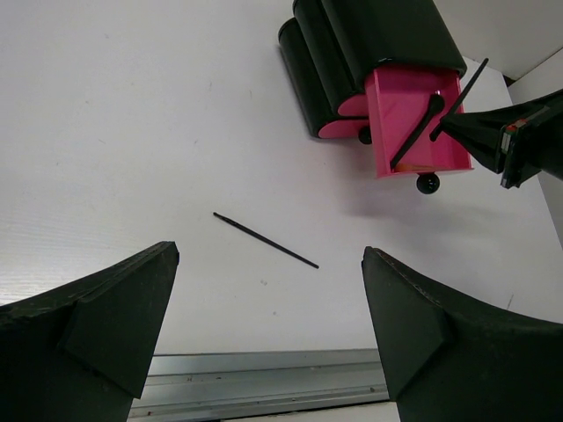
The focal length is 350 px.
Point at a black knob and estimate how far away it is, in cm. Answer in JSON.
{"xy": [427, 184], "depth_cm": 46.5}
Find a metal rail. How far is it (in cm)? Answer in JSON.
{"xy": [264, 381], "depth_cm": 40.5}
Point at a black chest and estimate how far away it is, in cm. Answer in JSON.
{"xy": [369, 44], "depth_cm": 42.5}
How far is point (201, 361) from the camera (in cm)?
38.1
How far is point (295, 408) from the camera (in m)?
0.409
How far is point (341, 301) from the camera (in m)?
0.478
